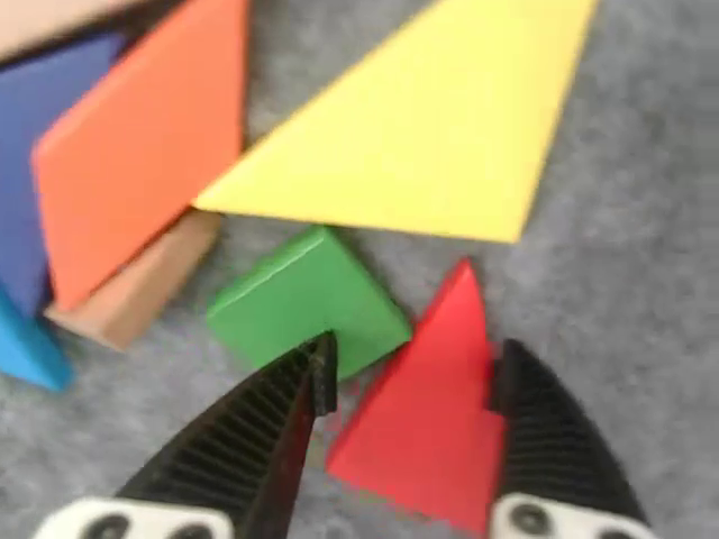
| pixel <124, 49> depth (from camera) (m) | 0.102 |
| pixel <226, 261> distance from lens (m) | 0.129 |
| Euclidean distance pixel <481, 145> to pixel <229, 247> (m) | 0.065 |
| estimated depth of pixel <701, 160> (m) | 0.122 |
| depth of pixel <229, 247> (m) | 0.128 |
